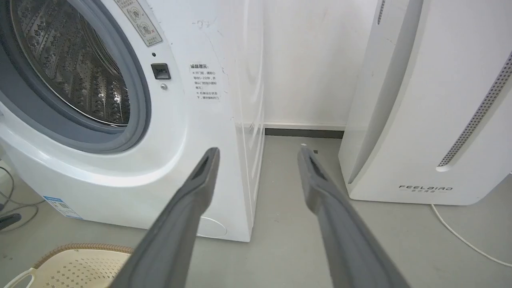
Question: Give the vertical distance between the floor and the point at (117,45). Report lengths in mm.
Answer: 523

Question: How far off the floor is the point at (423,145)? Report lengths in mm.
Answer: 267

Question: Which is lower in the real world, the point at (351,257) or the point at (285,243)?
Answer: point at (285,243)

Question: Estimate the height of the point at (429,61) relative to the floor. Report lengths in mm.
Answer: 455

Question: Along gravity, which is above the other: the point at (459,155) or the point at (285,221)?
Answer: point at (459,155)

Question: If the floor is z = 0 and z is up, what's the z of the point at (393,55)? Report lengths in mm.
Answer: 453

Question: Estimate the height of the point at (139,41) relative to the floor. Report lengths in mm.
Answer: 526

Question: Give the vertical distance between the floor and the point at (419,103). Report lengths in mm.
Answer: 373

